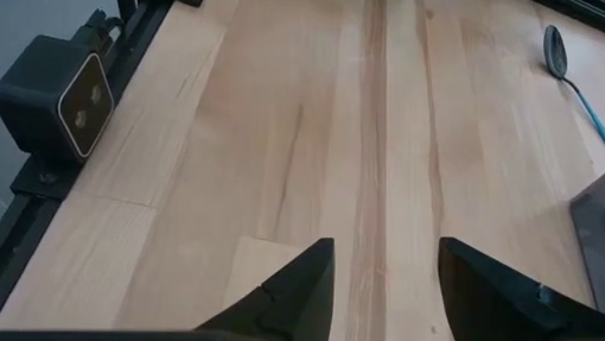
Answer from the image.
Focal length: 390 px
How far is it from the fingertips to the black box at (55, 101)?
6.5 in

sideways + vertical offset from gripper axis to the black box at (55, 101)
left: 5.6 in; up: 1.2 in

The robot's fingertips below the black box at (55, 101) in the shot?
yes

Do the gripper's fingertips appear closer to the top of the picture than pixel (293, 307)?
yes

